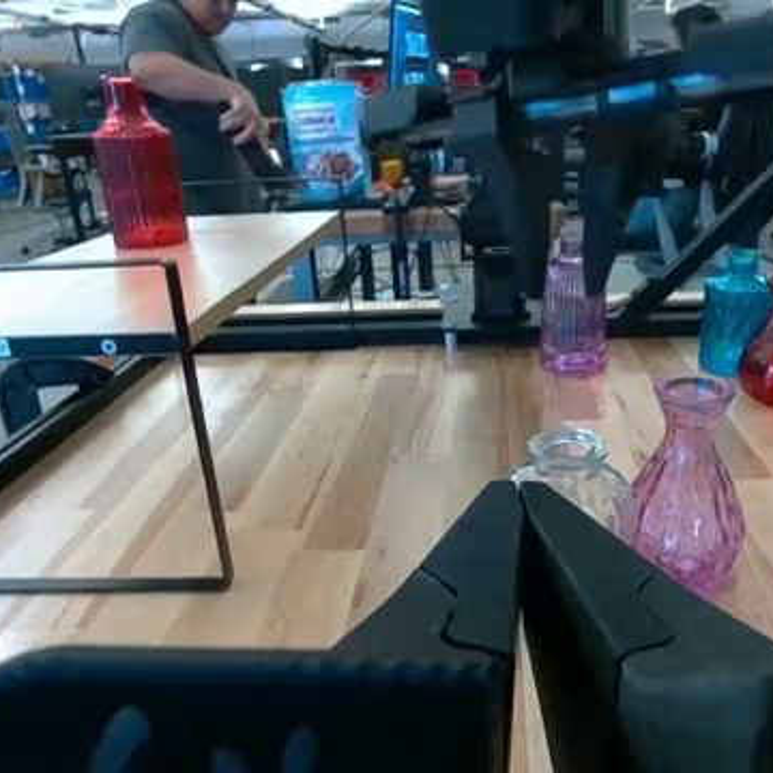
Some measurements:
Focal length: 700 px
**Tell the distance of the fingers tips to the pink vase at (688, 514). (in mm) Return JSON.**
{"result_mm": 254}

